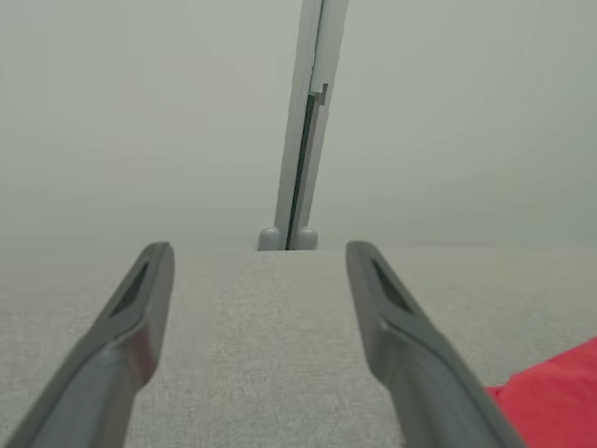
(1) distance from camera to the spot at pixel 417,214 in m? Reply in plain English.
Solution: About 0.879 m from the camera.
(2) How far do you reckon the spot at pixel 417,214 is from the spot at pixel 195,2 in m? Reply in plain English.
Solution: They're about 0.557 m apart.
(3) Okay, the spot at pixel 578,244 versus the spot at pixel 195,2: which one's closer to the camera? Reply in plain English.
Solution: It's the spot at pixel 195,2.
(4) Could you estimate how far the spot at pixel 419,245 is from the camera in m? Reply in plain English.
Solution: The depth is 0.915 m.
(5) farther from camera: the spot at pixel 428,53 than the spot at pixel 461,293? Return a boolean.
Solution: True
